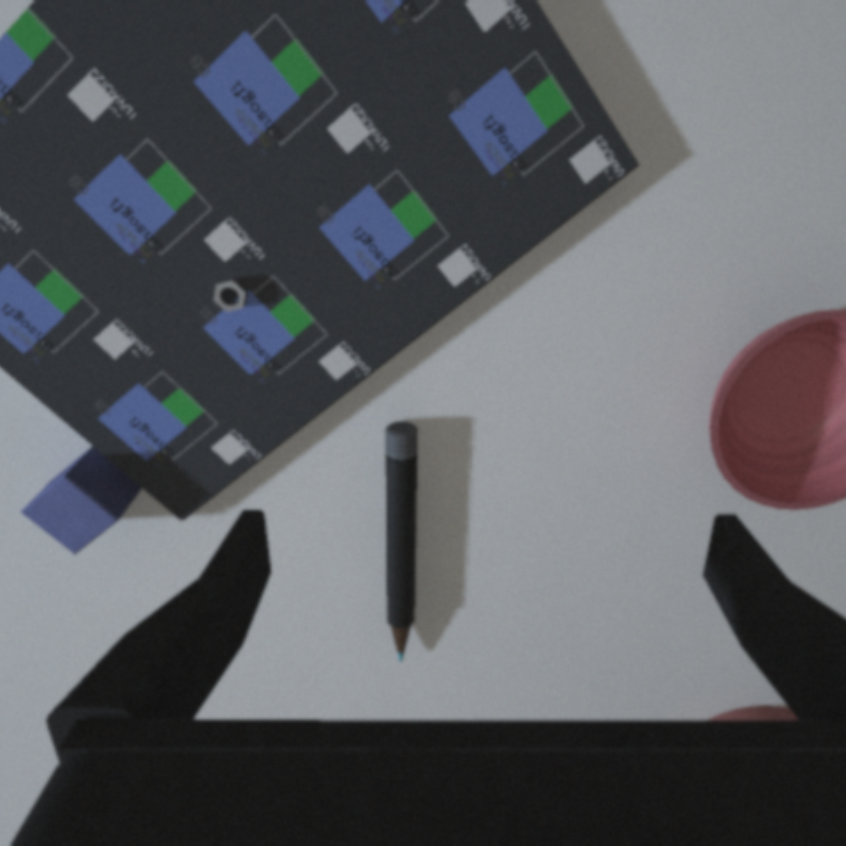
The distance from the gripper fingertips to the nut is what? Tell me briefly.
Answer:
Distance from the fingertips to the nut: 13.6 centimetres.
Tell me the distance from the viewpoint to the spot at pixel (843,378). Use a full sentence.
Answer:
Measured from the camera, the spot at pixel (843,378) is 26.8 centimetres away.
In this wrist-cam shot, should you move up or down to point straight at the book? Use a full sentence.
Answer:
To aim directly at the book, the end effector must shift, in its own camera frame, up.
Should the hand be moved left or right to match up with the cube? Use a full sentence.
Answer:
The cube is positioned to the gripper's left.
